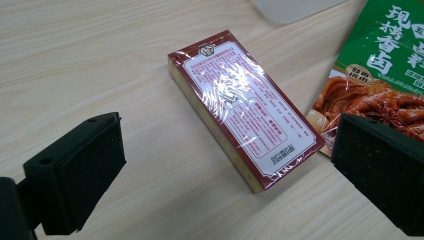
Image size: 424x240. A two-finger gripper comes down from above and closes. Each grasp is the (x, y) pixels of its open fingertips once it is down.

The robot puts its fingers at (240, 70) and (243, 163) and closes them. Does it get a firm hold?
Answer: No

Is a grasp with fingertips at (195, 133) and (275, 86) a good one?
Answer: Yes

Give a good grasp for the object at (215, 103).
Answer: [[188, 133], [283, 89]]

